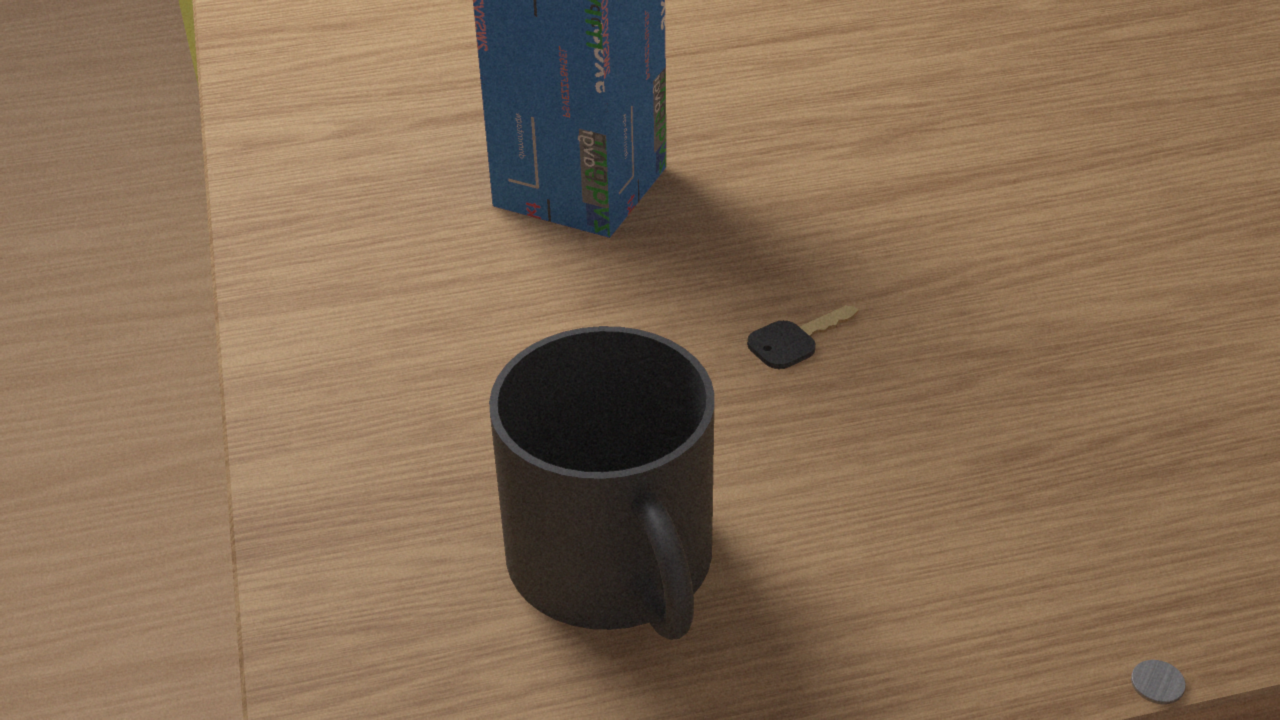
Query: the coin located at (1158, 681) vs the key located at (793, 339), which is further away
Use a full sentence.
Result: Depth comparison of the coin located at (1158, 681) and the key located at (793, 339): the farther is the key.
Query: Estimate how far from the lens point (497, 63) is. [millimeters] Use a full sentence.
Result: Point (497, 63) is at a depth of 749mm.
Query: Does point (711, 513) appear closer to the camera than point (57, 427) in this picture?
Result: Yes
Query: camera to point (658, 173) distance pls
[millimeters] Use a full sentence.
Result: From the viewpoint of this photo, point (658, 173) is 823mm away.
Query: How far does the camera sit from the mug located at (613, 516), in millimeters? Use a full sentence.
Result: The distance from the camera to the mug located at (613, 516) is 563mm.
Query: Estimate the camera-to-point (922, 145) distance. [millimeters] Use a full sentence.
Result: The estimated depth of point (922, 145) from the camera is 843mm.
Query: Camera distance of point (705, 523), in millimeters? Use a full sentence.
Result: The distance between the lens and point (705, 523) is 600mm.
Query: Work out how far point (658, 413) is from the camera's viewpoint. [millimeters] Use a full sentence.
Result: From the lens, point (658, 413) is about 629mm away.
